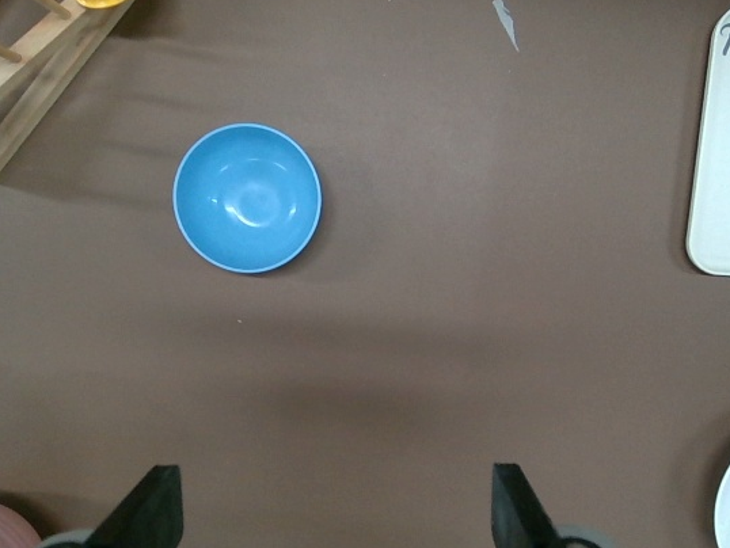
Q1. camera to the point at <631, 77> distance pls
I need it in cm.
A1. 51.2 cm

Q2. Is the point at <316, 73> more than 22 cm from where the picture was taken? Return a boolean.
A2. true

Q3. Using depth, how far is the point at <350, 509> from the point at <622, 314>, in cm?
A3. 35.1 cm

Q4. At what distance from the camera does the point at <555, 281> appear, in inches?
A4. 21.0 in

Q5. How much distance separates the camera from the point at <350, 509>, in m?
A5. 0.558 m

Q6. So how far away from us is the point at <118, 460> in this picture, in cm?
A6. 55.4 cm

